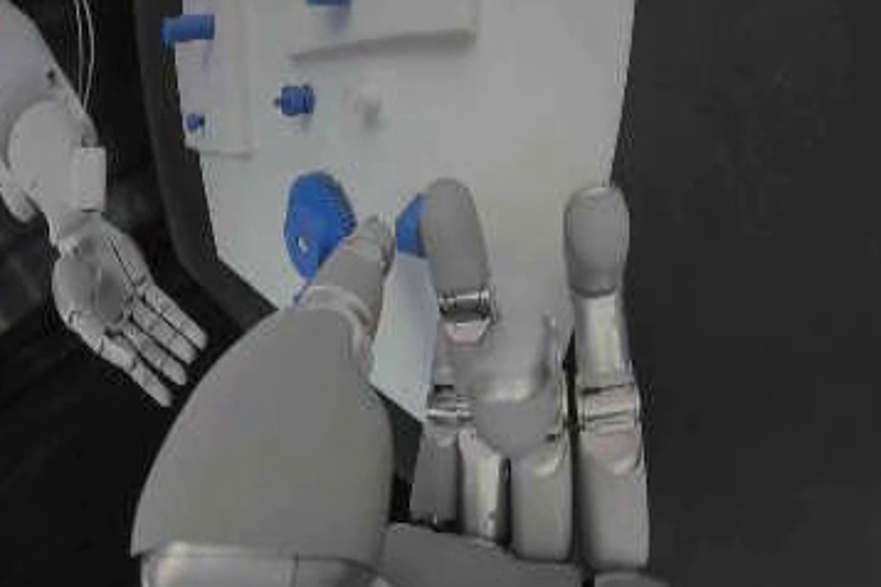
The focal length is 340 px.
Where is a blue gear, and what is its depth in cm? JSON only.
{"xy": [322, 218], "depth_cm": 17.2}
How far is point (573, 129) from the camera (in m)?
0.09
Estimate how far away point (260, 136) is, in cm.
20.9
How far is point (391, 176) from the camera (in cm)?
14.9
